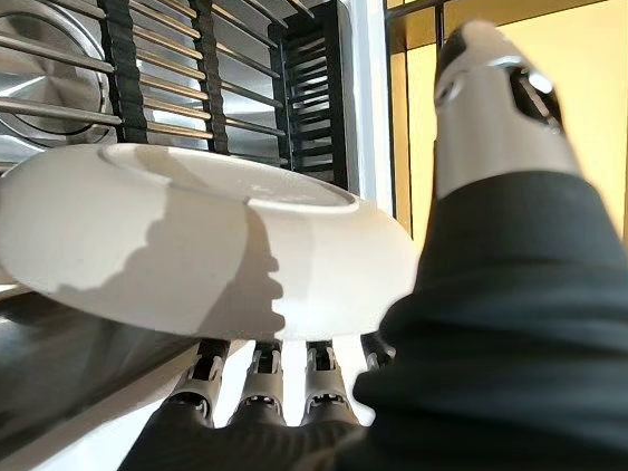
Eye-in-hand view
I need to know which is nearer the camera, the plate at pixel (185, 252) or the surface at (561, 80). plate at pixel (185, 252)
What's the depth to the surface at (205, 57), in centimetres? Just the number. 26.0
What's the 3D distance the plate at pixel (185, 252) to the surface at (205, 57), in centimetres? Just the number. 23.3
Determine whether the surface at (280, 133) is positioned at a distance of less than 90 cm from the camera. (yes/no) Yes.
